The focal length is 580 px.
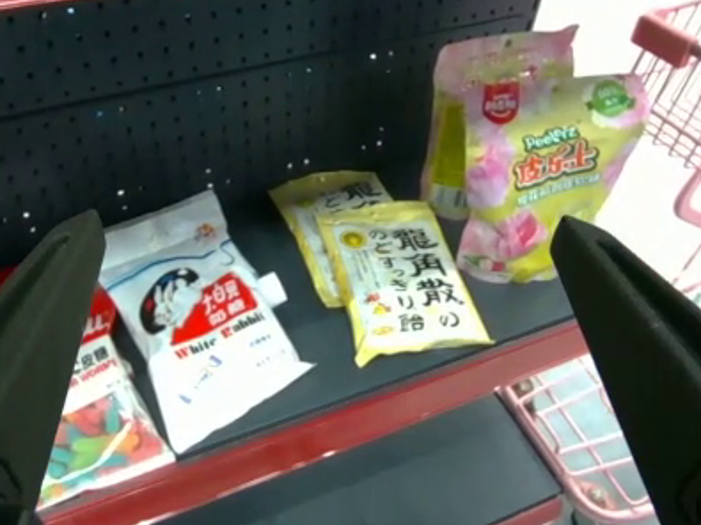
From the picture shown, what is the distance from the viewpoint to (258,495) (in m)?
0.82

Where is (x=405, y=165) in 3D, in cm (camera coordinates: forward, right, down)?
(74.7, 6.5, -12.1)

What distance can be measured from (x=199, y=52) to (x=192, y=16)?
3.4cm

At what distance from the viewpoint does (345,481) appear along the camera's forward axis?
857 mm

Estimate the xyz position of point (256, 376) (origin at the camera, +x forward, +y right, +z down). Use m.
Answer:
(0.498, -0.084, 0.100)

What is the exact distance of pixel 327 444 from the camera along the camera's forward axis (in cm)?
51.5

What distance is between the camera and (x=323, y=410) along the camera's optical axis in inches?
19.95

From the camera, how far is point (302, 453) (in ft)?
1.66

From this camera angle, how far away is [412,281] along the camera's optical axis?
58.0 cm

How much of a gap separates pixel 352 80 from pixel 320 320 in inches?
10.66

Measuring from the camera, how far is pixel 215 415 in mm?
477

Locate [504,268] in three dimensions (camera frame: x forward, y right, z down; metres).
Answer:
(0.608, 0.152, 0.007)

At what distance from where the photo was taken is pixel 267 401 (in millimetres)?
498

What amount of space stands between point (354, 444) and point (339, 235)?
0.685ft

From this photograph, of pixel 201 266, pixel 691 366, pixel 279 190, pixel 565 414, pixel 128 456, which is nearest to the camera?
pixel 691 366

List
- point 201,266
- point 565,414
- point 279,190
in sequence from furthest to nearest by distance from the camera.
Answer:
point 565,414 → point 279,190 → point 201,266

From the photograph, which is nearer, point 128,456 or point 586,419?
point 128,456

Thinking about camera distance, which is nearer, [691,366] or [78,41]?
[691,366]

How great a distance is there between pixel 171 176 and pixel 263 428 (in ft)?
0.95

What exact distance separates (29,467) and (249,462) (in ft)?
1.39

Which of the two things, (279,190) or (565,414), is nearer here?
(279,190)

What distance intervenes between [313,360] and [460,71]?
30.1 cm

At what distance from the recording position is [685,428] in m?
0.09
